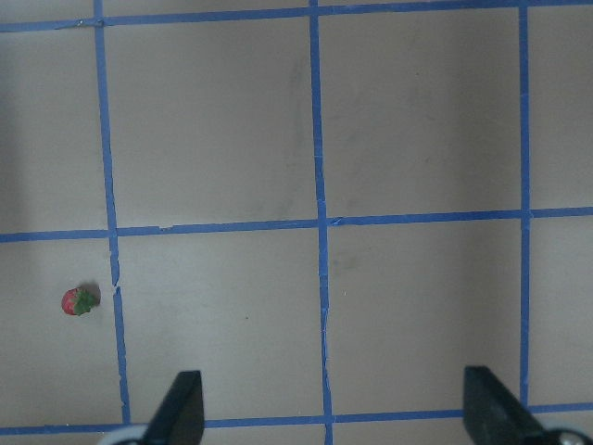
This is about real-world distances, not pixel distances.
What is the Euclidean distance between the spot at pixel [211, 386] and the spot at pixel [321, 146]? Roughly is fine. 31 cm
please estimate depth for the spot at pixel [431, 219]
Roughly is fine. 50 cm
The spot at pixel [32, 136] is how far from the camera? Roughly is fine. 49 cm
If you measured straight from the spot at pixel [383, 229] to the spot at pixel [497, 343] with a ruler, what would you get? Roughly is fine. 20 cm
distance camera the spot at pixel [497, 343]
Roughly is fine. 52 cm
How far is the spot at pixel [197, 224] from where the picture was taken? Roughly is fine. 50 cm
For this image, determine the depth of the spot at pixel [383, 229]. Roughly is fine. 50 cm
